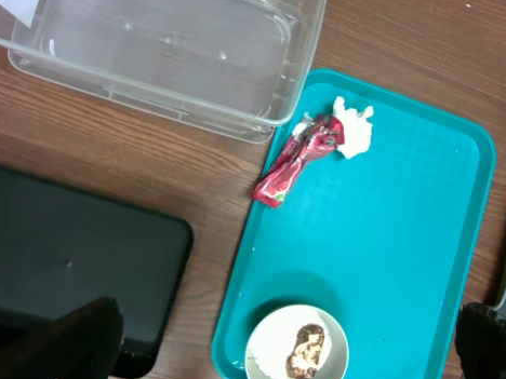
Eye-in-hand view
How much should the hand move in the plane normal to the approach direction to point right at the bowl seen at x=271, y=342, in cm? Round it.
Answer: The alignment correction needed for the bowl seen at x=271, y=342 in gripper coordinates is 2 centimetres to the left and 28 centimetres down.
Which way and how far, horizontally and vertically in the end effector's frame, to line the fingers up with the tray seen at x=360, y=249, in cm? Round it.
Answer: Shift 9 centimetres to the right and 20 centimetres down.
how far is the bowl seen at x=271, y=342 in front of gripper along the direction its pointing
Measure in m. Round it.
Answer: Around 0.23 metres to go.
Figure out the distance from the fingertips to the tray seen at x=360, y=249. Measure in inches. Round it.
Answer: approx 15 inches
